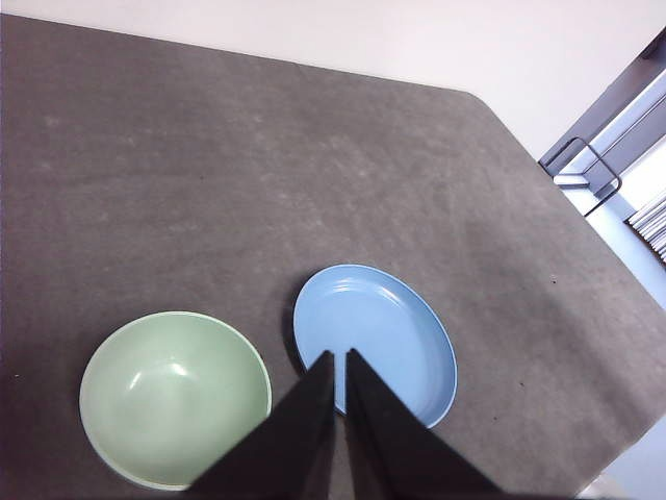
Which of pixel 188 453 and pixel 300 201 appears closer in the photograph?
pixel 188 453

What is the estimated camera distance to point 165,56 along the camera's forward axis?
0.698 meters

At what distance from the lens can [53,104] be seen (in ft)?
1.776

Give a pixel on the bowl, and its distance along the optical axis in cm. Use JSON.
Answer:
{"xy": [175, 397], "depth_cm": 39.6}

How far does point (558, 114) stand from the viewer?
1469 millimetres

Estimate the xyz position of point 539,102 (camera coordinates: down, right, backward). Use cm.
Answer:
(-42.7, 57.3, -137.1)

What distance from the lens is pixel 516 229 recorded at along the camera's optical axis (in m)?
0.854

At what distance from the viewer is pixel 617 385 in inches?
27.33

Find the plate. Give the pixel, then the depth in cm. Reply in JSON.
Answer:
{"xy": [374, 345], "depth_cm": 52.8}

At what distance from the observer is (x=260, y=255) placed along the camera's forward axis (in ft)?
1.775

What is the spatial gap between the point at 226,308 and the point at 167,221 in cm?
12.0

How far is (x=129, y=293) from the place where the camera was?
441 mm

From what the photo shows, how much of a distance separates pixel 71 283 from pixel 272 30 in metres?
0.562

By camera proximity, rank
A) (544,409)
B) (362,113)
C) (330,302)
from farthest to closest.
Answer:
(362,113) → (544,409) → (330,302)

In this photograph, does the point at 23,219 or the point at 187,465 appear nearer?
the point at 187,465

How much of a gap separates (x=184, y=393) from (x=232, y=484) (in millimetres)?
362

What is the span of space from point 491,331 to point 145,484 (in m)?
0.473

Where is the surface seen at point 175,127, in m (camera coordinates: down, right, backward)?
(-0.158, -0.213, -0.611)

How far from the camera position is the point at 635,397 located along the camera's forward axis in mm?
697
